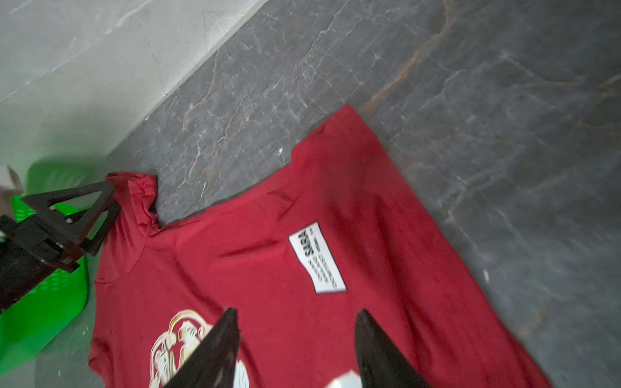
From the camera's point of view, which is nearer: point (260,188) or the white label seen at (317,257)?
the white label seen at (317,257)
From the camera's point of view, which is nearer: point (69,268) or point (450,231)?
point (450,231)
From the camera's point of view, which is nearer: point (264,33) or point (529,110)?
point (529,110)
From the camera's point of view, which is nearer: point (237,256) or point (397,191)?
point (397,191)
